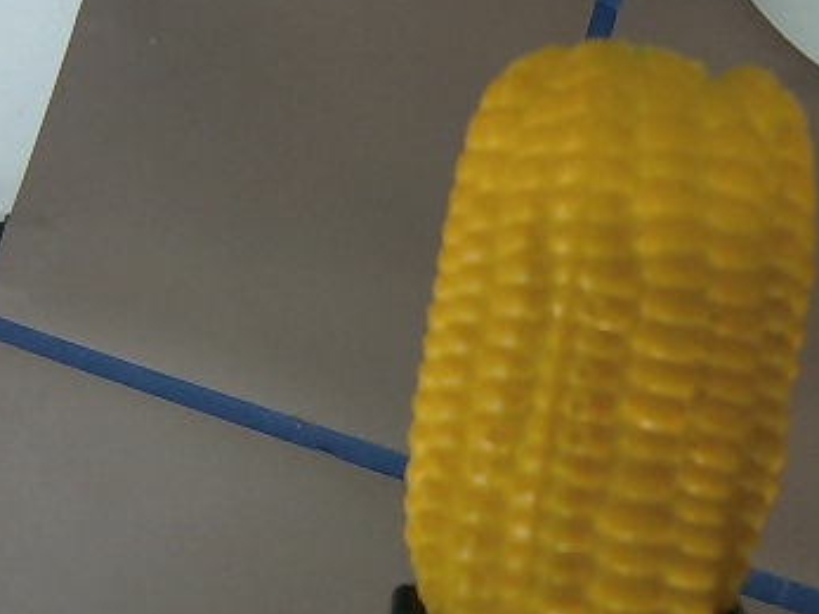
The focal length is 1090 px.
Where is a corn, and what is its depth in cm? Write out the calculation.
Pixel: (626, 268)
Endpoints: (413, 412), (779, 469)
Apparent size = √((779 - 413)² + (469 - 412)²) = 370 px
Actual size ≈ 4.8 cm
Distance from the camera = focal length · actual size / apparent size = 1090 · 4.8 / 370 = 14.1 cm
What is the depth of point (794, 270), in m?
0.139
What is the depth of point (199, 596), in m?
0.432
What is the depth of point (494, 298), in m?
0.140
